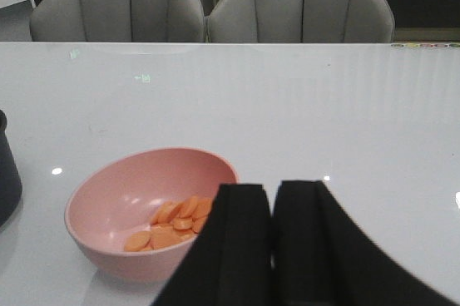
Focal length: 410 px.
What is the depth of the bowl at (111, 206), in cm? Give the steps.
Physical size ~ 12.7 cm
Opposite edges: (99, 267), (182, 148)
Size in pixels = sqrt((182 - 99)**2 + (267 - 148)**2) = 145 px
Depth = focal length * physical size / size in pixels = 410 * 12.7 / 145 = 35.9 cm
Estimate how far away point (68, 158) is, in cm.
49.0
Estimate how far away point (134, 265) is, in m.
0.282
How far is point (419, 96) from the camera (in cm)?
62.2
